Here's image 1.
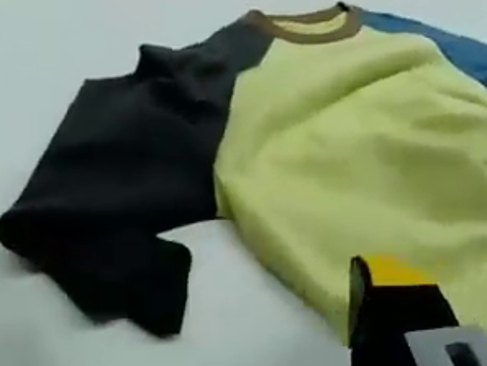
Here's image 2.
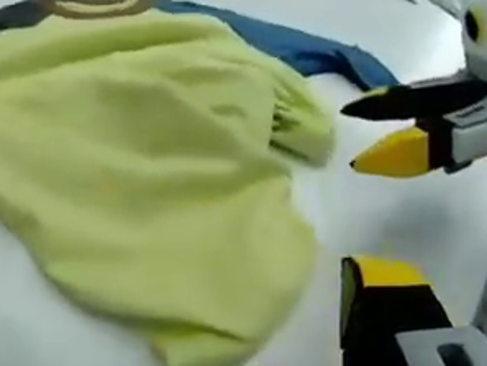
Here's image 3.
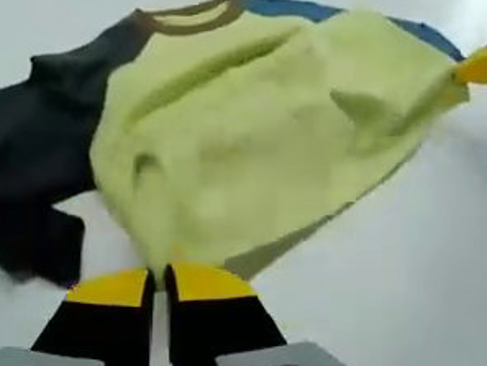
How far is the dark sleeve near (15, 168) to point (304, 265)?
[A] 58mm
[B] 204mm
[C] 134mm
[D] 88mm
[B]
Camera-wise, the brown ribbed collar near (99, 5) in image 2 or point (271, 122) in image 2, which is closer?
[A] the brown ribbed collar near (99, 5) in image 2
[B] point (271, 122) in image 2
[B]
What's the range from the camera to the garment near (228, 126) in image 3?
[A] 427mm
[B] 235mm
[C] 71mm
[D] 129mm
[B]
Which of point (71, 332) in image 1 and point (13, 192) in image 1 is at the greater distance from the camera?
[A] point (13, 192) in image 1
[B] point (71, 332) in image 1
[A]
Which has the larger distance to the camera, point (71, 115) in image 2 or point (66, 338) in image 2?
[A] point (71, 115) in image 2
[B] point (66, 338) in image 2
[A]
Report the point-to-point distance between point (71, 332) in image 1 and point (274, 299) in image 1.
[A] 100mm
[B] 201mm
[A]
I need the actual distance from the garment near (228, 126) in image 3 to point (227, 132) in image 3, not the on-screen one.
4mm
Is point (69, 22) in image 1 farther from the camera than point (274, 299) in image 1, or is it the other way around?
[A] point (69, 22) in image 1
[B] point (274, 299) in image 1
[A]
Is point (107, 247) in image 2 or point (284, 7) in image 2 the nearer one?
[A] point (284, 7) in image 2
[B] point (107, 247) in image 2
[B]
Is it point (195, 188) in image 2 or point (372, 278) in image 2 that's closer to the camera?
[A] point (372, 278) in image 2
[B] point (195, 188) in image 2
[A]
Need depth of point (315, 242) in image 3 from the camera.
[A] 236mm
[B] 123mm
[A]
